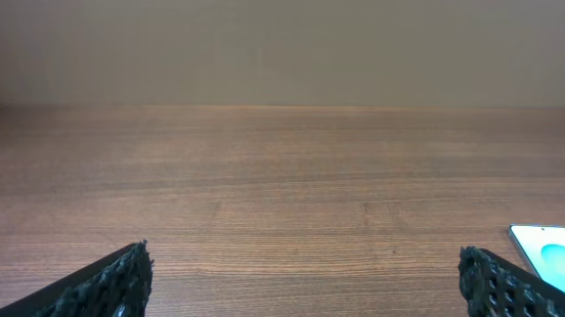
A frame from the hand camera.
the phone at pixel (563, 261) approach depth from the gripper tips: 16.0cm.
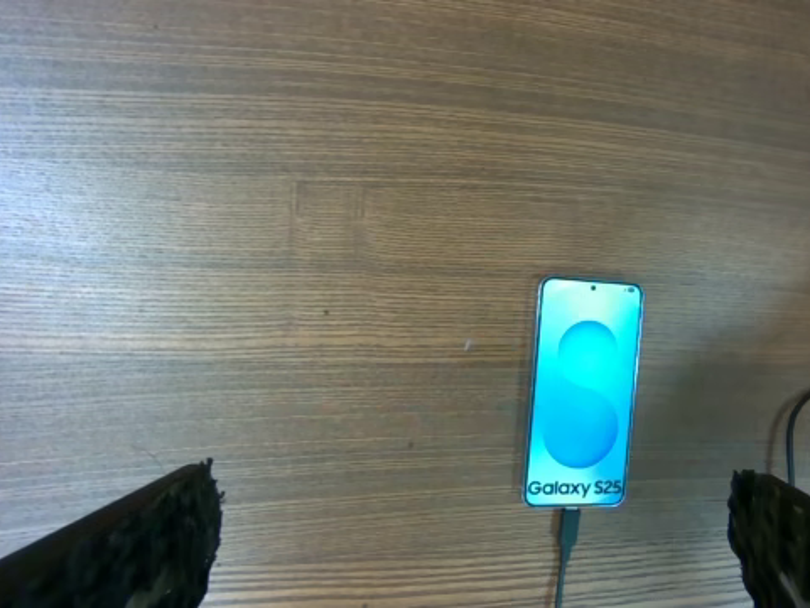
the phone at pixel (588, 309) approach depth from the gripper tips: 23.9cm.
